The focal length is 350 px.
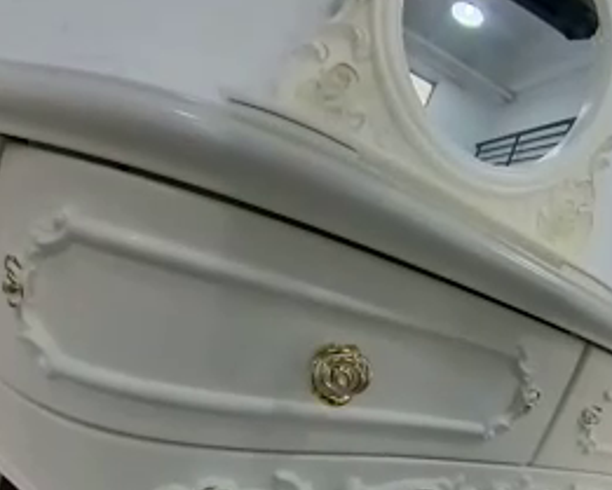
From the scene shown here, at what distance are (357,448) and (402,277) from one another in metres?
0.110

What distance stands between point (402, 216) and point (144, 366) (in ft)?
0.444

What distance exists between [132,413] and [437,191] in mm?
431

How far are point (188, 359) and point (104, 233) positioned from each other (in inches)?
2.58

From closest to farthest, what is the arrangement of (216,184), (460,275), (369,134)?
(216,184)
(460,275)
(369,134)

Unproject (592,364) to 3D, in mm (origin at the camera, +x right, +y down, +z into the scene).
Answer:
(226, 86, 212)

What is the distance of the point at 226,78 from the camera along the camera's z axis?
0.587 meters

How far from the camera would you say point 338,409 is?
0.182 metres

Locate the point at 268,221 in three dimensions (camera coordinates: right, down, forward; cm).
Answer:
(-1.6, -1.0, 16.5)

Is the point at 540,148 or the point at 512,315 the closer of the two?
the point at 512,315

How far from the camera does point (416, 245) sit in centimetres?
16.8

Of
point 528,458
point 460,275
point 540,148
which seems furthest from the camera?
point 540,148

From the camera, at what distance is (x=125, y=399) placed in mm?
161

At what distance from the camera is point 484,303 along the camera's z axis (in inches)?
7.63

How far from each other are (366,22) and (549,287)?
0.531 metres

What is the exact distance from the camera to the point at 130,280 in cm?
15.7

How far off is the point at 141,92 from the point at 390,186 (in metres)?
0.107

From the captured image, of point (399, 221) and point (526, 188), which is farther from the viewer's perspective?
point (526, 188)

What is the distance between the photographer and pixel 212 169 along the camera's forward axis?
15.1 cm

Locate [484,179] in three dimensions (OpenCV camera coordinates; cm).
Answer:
(29.7, -12.7, 57.9)

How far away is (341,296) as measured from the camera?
174 mm

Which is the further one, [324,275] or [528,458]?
[528,458]

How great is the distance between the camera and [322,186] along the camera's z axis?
152 millimetres
